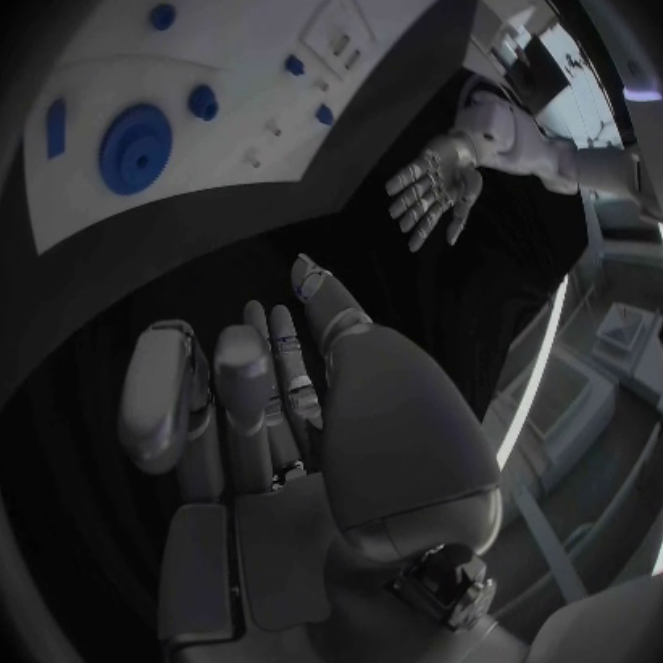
In this image, the depth of pixel (526, 483) is roughly 119.9cm.
Weighing pixel (228, 183) against pixel (268, 116) for camera distance, the nearer is pixel (268, 116).
The distance between the lens and pixel (341, 160) is 44.1cm.
Pixel (329, 100) appears at a camera distance of 24.9cm.
The range from the camera to pixel (517, 479) is 127.8cm.
The distance between the lens and pixel (479, 205) is 87.9cm.
Going straight from pixel (228, 183) to pixel (517, 479) covers 234.5cm.
